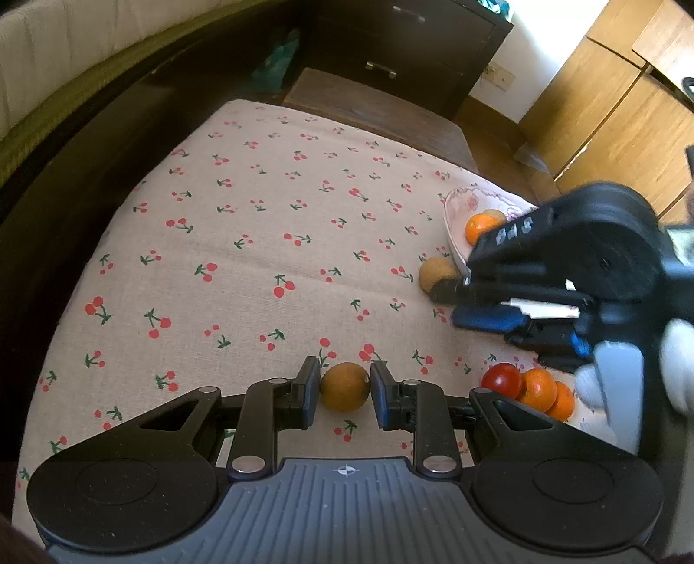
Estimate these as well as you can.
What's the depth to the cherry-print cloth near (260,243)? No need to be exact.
Approx. 21 centimeters

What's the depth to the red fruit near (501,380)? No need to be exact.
Approx. 19 centimeters

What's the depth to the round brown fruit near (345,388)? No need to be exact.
Approx. 14 centimeters

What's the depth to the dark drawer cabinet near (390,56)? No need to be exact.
Approx. 74 centimeters

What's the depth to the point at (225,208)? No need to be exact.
Approx. 21 centimeters

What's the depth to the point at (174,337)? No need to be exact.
Approx. 15 centimeters

